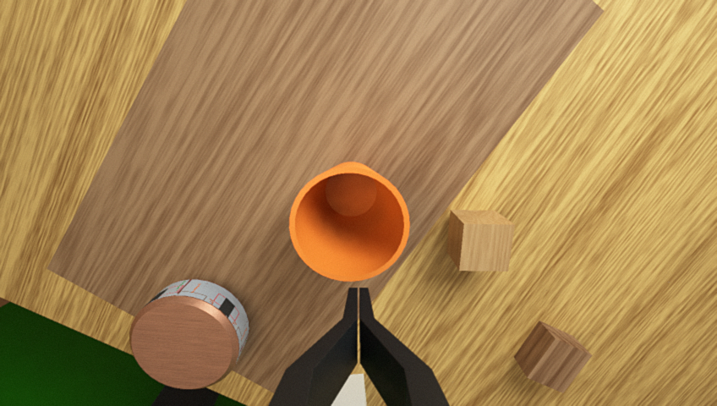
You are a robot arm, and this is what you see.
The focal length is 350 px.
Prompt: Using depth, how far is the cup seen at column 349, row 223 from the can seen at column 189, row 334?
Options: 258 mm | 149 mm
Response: 149 mm

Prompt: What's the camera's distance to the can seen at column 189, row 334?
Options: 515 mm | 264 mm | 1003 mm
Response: 264 mm

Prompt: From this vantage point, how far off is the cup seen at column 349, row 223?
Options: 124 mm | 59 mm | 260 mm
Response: 260 mm

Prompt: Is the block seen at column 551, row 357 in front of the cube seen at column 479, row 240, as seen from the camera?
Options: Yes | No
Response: No

